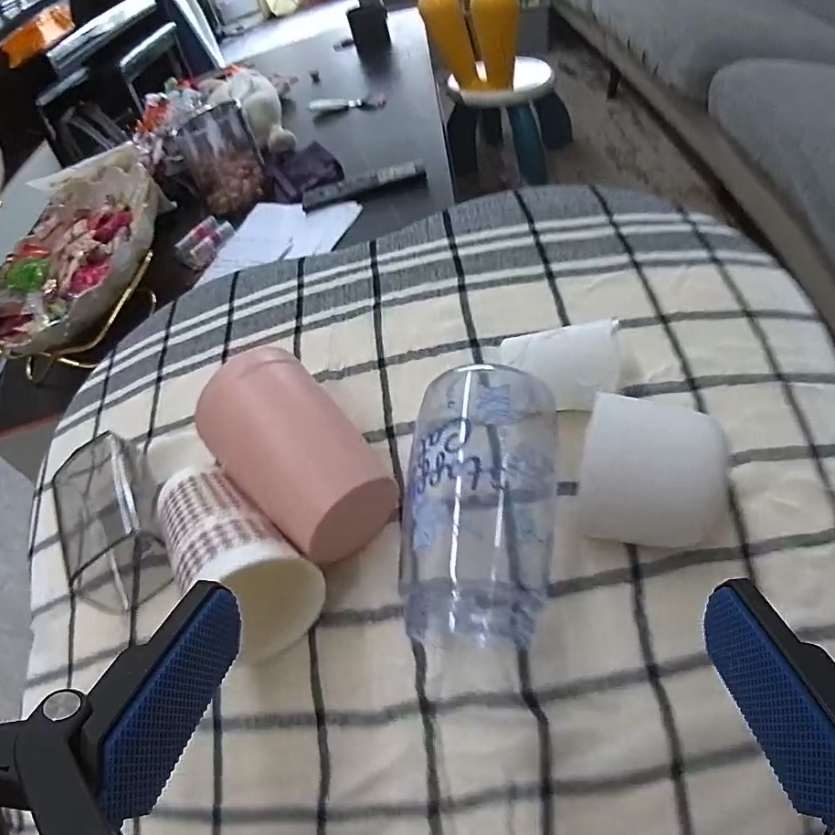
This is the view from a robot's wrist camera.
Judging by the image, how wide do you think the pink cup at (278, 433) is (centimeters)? 6.3 cm
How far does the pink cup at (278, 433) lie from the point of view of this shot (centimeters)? 26.2 cm
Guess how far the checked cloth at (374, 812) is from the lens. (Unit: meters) 0.211 m
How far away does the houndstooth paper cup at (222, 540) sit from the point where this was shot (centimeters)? 23.1 cm
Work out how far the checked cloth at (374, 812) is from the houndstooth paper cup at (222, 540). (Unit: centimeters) 14.4 cm
